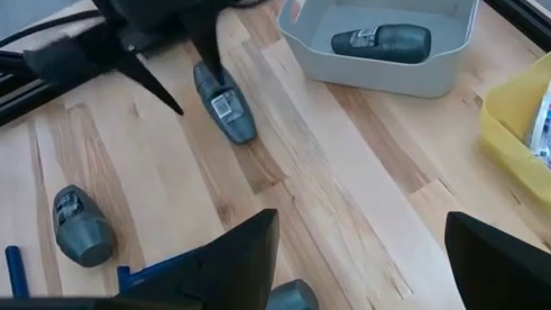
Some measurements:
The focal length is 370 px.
Where is the pod at (224, 104) left-right relative to the gripper fingers, and how far? (Unit: mm)
126 mm to the left
Distance the end effector must still advance to draw even with the pod at (224, 104)? (Unit: mm)
about 307 mm
